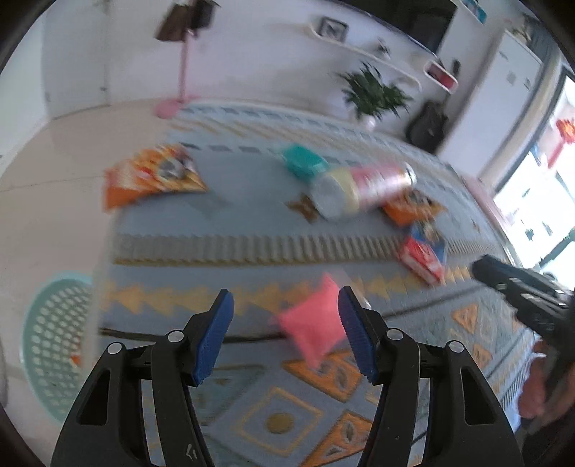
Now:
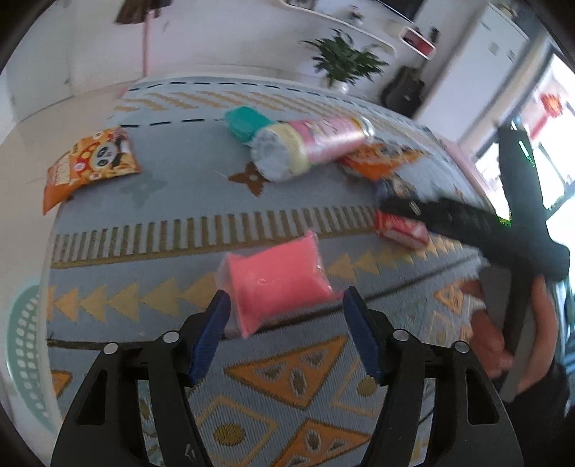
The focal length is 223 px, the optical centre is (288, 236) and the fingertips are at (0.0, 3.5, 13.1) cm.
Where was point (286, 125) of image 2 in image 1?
[345, 173]
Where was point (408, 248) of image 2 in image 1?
[424, 279]
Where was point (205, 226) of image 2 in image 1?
[267, 244]
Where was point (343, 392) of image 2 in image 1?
[376, 389]
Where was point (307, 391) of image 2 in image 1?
[348, 386]
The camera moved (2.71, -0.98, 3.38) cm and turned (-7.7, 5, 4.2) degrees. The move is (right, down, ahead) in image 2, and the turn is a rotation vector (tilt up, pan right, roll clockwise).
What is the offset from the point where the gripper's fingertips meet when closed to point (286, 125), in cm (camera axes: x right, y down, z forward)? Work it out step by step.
In image 1: (345, 173)
Lens distortion: too large to triangulate
Depth ≈ 16.5 cm
Right of the camera ≈ -0.1 cm
Down from the camera ≈ -9.0 cm
From the fingertips = (right, down, depth) - fingertips = (-0.1, -9.0, 16.5) - (0.0, 3.5, 13.1) = (-0.1, -12.5, 3.4) cm
Between the fingers? no
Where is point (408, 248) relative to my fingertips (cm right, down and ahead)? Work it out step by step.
In image 1: (424, 279)
Lens distortion: too large to triangulate
Depth ≈ 20.7 cm
Right of the camera ≈ 12.5 cm
Down from the camera ≈ 1.2 cm
From the fingertips = (right, down, depth) - fingertips = (12.5, 1.2, 20.7) - (0.0, 3.5, 13.1) = (12.5, -2.3, 7.6) cm
Between the fingers? no
